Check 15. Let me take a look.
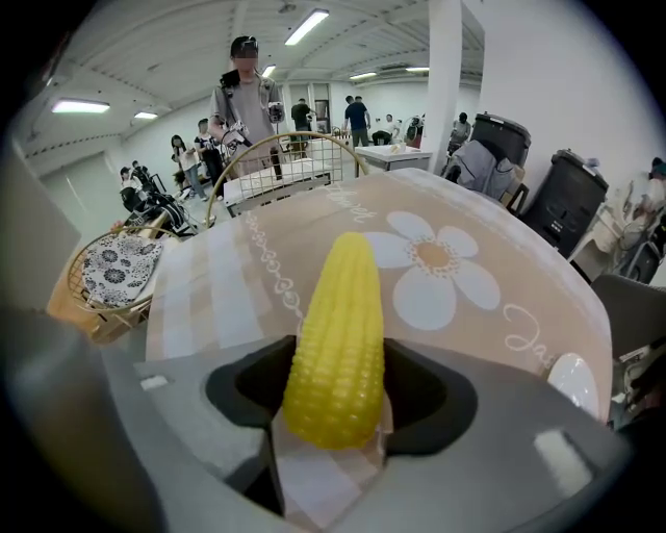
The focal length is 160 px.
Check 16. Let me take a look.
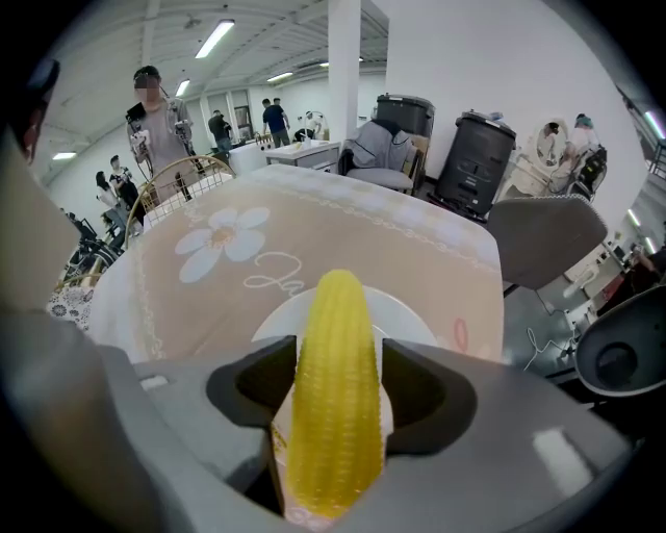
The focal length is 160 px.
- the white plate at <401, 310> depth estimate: 0.13m
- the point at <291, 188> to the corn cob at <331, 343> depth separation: 0.23m
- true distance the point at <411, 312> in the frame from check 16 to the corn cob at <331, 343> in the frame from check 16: 0.08m
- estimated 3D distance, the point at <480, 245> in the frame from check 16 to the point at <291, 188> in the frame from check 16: 0.38m
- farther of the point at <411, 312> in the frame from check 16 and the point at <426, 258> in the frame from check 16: the point at <426, 258> in the frame from check 16
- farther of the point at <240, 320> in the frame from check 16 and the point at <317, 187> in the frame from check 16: the point at <317, 187> in the frame from check 16
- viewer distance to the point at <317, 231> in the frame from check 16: 0.22m
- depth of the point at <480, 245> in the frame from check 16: 0.20m
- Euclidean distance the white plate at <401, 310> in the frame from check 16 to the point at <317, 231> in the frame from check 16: 0.15m
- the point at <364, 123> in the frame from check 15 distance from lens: 2.98m
